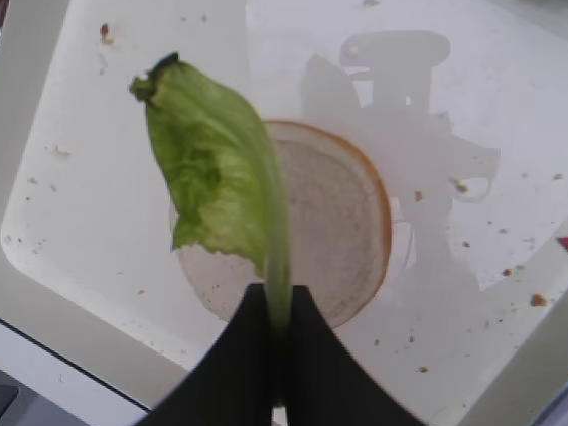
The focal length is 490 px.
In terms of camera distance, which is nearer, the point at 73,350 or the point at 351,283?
the point at 351,283

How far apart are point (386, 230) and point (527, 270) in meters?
0.06

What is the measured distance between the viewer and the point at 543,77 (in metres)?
0.18

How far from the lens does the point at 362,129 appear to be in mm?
195

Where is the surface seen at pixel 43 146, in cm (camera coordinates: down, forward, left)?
(-3.1, 22.8, 11.2)

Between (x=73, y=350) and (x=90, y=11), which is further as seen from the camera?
(x=73, y=350)

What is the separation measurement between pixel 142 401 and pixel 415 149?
166mm

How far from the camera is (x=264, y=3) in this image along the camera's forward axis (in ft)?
0.62

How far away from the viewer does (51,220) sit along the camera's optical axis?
23.9cm

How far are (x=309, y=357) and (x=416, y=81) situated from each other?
13.3 cm

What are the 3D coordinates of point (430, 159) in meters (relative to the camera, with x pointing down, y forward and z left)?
(-0.021, 0.193, -0.057)

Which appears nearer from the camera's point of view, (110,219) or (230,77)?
(230,77)

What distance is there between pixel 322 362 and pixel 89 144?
0.18 meters

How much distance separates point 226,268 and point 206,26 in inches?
3.95

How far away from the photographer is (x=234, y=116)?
119 millimetres

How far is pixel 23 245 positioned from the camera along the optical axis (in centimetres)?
24.7

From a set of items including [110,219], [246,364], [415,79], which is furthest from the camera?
[110,219]

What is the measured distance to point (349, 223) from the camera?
192 millimetres

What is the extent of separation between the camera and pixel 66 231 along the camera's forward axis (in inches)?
9.40

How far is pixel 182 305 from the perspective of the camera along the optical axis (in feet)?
0.78

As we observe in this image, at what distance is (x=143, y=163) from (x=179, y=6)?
69mm

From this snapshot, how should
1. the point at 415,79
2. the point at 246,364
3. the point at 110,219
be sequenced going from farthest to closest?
the point at 110,219, the point at 415,79, the point at 246,364

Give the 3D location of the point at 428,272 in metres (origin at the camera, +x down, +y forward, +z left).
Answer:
(0.024, 0.206, -0.060)
